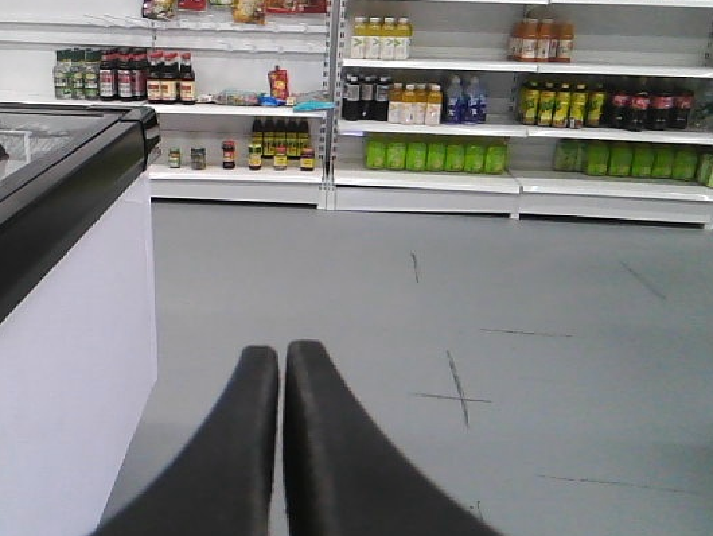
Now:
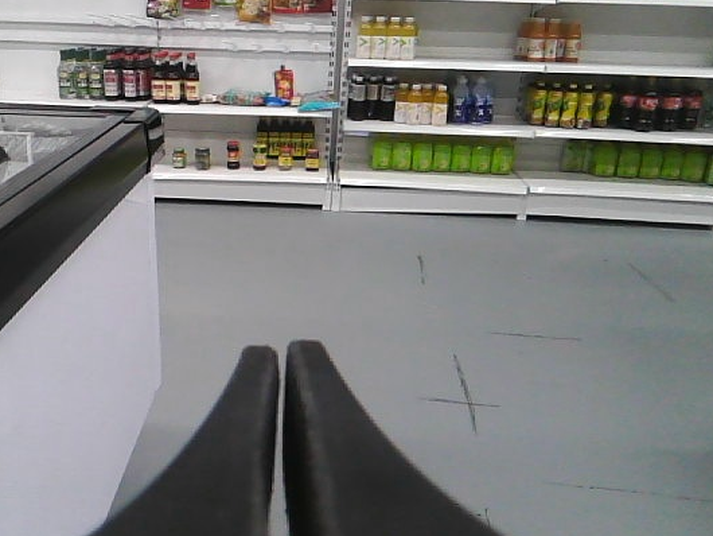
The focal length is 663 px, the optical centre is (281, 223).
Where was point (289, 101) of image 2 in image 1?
[284, 101]
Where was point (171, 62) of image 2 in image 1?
[166, 62]
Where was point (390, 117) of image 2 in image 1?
[385, 117]
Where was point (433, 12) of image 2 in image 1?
[427, 13]
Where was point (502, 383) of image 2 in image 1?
[495, 379]
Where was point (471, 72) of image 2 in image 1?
[464, 72]
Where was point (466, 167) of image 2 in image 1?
[459, 167]
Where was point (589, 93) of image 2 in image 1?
[581, 93]
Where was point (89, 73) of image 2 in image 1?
[85, 73]
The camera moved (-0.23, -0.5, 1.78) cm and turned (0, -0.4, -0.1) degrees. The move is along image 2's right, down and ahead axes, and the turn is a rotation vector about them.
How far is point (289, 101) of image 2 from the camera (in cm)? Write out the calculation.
Match in image 1: (284, 101)
Lens distortion: small
Without the rotation = (284, 101) rotated by (0, 0.4, 0.1) degrees = (289, 101)
Disparity in x = 289 - 289 = 0 px, too small to triangulate
Depth ≈ 321.9 cm
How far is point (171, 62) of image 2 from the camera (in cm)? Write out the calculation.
Match in image 1: (166, 62)
Lens distortion: small
Without the rotation = (166, 62) rotated by (0, 0.4, 0.1) degrees = (171, 62)
Disparity in x = 171 - 171 = 0 px, too small to triangulate
Depth ≈ 317.3 cm
